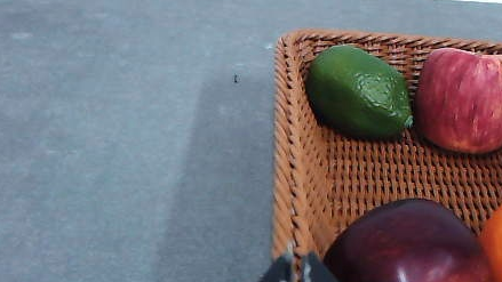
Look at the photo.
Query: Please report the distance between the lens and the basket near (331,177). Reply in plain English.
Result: The z-distance from the camera to the basket near (331,177) is 33.4 cm.
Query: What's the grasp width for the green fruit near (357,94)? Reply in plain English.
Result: From the image, the width of the green fruit near (357,94) is estimated at 5.7 cm.
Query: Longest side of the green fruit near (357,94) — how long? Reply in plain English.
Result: The physical length of the green fruit near (357,94) comes to roughly 8.0 cm.
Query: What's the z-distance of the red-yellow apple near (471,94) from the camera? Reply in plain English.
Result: Measured from the camera, the red-yellow apple near (471,94) is 32.8 cm away.
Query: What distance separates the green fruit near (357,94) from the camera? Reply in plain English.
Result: The distance between the lens and the green fruit near (357,94) is 34.6 cm.
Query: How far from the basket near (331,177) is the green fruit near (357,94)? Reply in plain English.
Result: The green fruit near (357,94) and the basket near (331,177) sit about 5.9 cm from each other.
